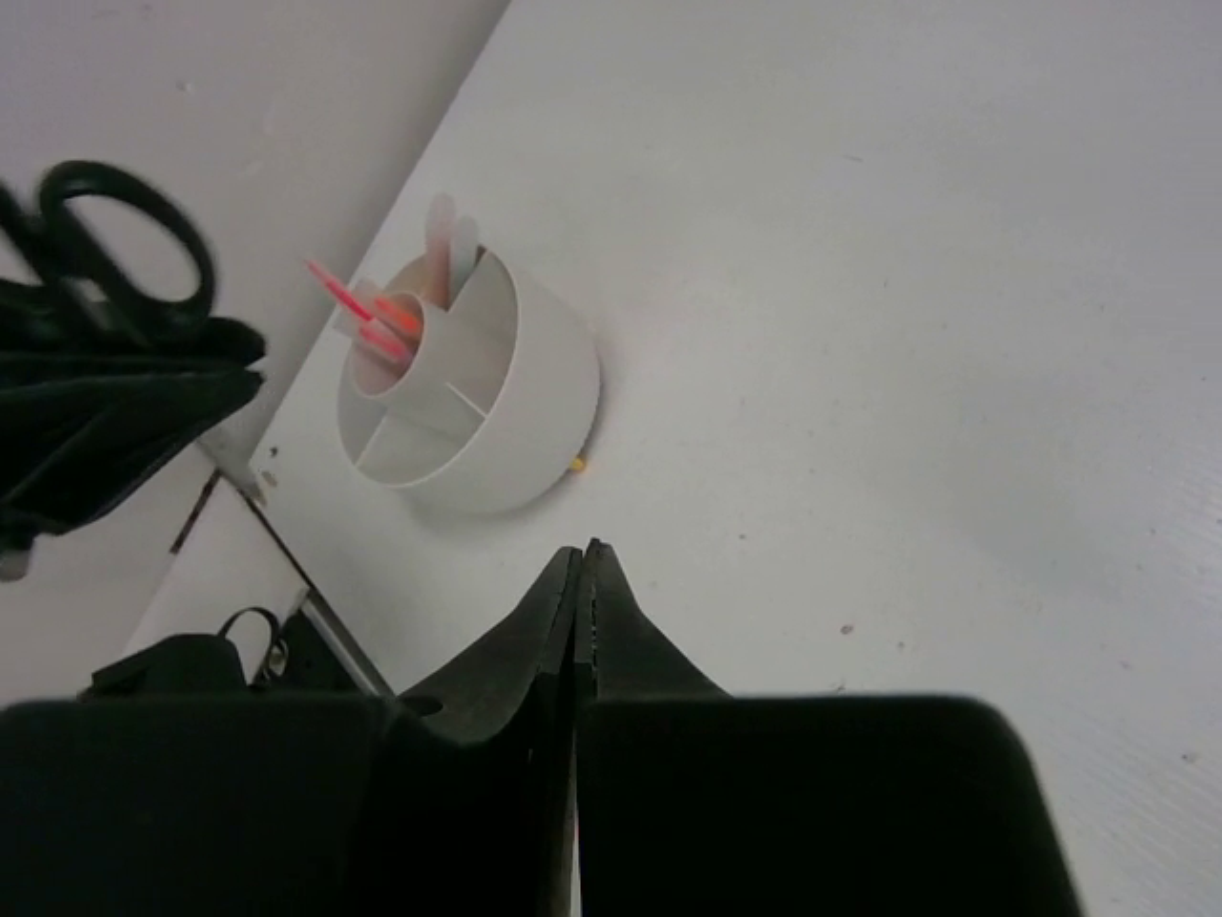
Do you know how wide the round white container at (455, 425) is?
0.150 m

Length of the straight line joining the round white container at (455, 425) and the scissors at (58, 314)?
0.230 m

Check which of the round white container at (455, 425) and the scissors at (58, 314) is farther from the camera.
the round white container

